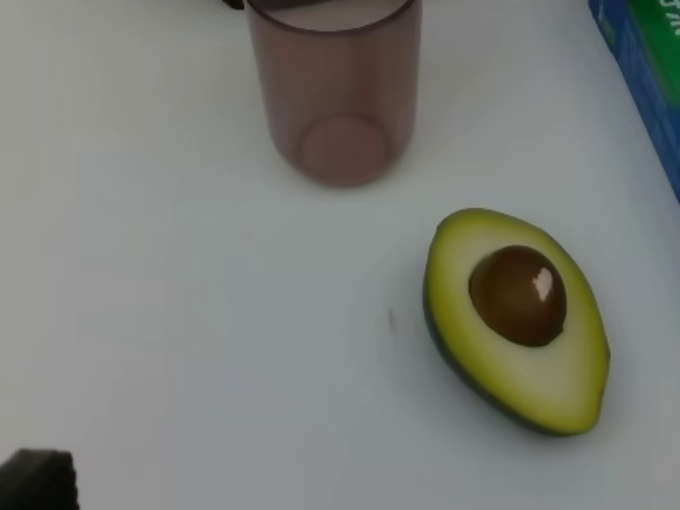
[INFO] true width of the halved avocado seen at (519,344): 0.058 m.
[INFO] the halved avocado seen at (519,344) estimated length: 0.087 m.
